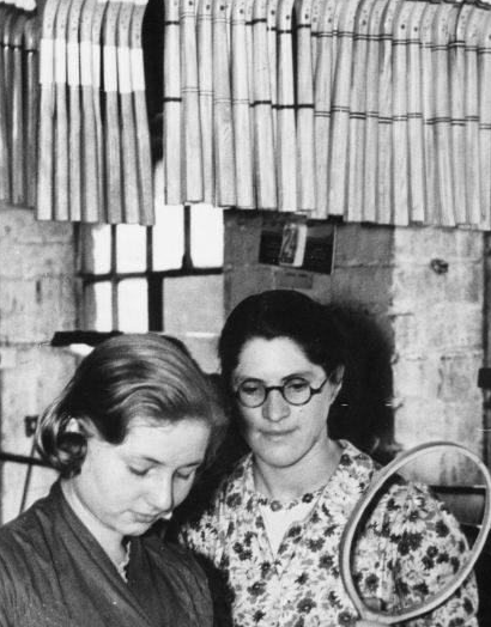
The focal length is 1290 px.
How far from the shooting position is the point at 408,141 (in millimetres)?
3184

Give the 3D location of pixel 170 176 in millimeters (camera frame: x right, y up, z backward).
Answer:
(-173, 318, -3021)

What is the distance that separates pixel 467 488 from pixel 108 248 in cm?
179

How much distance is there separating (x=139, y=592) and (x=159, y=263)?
9.39 feet

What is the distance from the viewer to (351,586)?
2.54 meters

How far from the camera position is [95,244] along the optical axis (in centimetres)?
508

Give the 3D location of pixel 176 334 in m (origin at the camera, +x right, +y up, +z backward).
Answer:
(-0.26, -0.08, -4.93)

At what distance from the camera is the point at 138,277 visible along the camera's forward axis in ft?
16.5

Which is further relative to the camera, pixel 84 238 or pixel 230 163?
pixel 84 238

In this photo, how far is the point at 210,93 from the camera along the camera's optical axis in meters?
3.04

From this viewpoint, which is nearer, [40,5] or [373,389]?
[40,5]

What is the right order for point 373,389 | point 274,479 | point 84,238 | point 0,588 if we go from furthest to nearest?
point 84,238 → point 373,389 → point 274,479 → point 0,588

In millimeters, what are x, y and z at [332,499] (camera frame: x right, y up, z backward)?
(186, -399, -2742)

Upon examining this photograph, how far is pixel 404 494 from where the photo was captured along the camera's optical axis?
2714 mm

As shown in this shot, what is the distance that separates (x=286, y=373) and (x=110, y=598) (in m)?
0.74

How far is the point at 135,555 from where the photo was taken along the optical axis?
2295 millimetres

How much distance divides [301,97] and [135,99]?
1.29 feet

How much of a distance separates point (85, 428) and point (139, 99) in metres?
1.16

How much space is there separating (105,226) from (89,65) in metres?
2.12

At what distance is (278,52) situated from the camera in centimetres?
309

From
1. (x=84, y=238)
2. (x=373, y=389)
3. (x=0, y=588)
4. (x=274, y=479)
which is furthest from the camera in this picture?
(x=84, y=238)

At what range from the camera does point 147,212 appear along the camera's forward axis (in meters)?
3.11

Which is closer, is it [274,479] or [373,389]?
[274,479]
